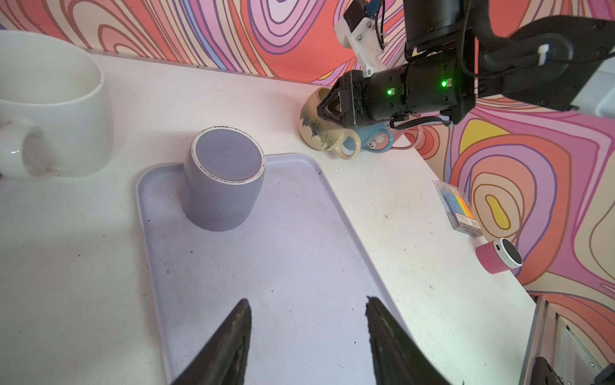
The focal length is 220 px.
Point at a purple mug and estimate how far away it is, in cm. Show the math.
Position in the image: (225, 159)
Edge pixels: (211, 230), (232, 128)
Apparent size = sqrt((232 - 211)^2 + (230 - 128)^2) = 104 px
Physical size: about 11.4 cm
Depth = focal length * physical size / apparent size = 220 * 11.4 / 104 = 24.1 cm
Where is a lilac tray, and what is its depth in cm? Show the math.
Position in the image: (293, 261)
Edge pixels: (152, 285), (373, 265)
Apparent size = sqrt((373 - 152)^2 + (285 - 265)^2) = 222 px
Physical size: about 28.3 cm
Depth = focal length * physical size / apparent size = 220 * 28.3 / 222 = 28.0 cm
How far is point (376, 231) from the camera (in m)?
0.395
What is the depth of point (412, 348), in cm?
6.5
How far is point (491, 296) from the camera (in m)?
0.450
